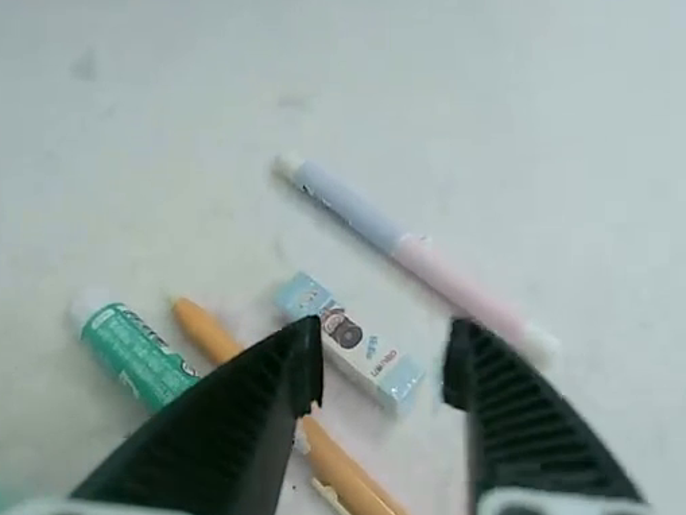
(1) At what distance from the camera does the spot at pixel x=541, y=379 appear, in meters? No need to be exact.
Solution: 0.11 m or so.
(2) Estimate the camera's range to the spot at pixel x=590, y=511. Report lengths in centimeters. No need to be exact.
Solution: I'd say 8 cm.
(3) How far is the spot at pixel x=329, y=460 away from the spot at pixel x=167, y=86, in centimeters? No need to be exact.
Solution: Straight line: 19 cm.
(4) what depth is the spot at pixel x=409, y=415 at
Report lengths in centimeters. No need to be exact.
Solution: I'd estimate 21 cm.
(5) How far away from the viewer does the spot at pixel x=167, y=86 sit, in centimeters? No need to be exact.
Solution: Roughly 29 cm.
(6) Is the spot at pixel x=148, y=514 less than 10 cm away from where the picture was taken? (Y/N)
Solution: Y
